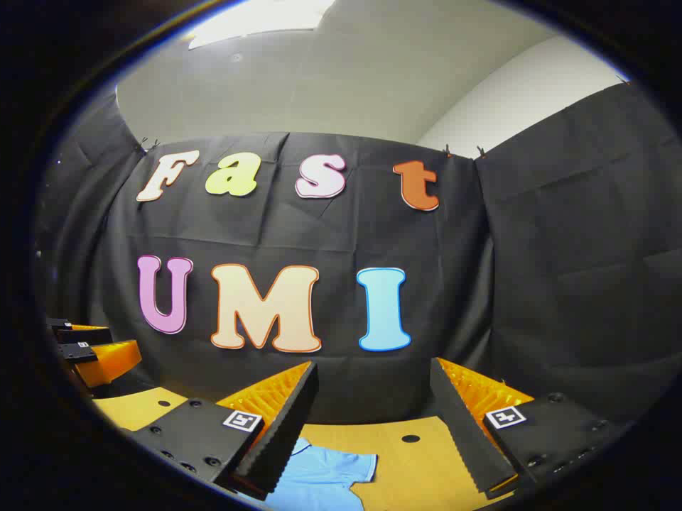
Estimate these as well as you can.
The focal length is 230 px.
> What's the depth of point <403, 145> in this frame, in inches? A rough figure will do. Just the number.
40
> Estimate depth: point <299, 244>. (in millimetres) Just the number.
762
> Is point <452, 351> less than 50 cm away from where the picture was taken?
No
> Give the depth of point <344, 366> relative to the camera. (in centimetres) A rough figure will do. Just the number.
62
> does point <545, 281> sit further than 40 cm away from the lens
Yes
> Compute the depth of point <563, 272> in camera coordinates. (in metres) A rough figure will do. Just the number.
0.47
